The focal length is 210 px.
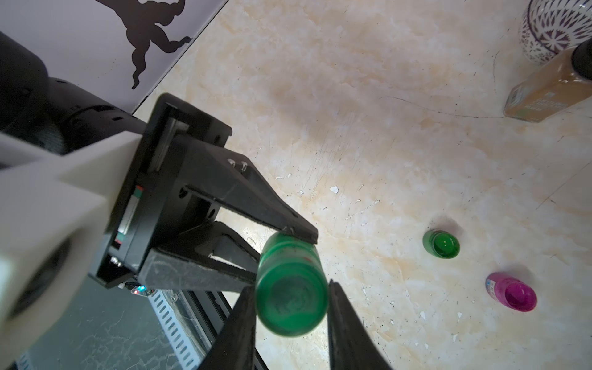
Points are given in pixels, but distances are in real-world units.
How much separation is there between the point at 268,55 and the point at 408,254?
0.409m

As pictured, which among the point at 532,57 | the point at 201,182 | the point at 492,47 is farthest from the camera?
the point at 492,47

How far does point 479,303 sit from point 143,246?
0.382 m

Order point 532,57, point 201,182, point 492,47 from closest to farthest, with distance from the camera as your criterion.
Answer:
point 201,182
point 532,57
point 492,47

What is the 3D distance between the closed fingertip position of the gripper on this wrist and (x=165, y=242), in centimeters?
7.0

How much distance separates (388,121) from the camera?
334 millimetres

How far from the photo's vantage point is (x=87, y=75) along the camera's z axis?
1.457 feet

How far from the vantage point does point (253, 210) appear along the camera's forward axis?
0.104 metres

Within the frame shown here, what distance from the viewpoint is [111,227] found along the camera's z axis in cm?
10.4

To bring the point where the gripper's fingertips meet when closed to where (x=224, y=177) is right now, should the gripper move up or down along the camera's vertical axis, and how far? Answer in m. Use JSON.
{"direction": "up", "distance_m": 0.051}

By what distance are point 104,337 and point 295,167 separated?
496mm

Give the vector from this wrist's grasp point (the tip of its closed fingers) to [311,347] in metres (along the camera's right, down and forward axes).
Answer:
(0.034, 0.190, 0.220)

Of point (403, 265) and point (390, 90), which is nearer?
point (403, 265)

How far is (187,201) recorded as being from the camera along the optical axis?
0.115 meters

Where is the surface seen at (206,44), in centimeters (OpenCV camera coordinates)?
(-18.2, -27.5, 45.8)

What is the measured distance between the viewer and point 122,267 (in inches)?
4.45

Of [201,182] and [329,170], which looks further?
[329,170]

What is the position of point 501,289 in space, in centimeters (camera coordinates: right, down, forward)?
(25.2, 12.3, 24.5)

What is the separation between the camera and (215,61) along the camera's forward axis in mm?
444

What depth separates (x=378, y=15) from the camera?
1.190 feet

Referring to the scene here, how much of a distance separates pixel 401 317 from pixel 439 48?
385 millimetres

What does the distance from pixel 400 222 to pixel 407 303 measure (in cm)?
10.5

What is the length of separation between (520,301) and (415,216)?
0.133 meters

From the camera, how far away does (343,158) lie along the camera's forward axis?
0.344 meters

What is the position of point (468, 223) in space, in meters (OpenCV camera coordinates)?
(0.248, 0.059, 0.286)

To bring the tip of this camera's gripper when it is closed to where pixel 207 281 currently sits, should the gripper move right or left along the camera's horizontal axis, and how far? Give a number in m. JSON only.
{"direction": "left", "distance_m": 0.042}
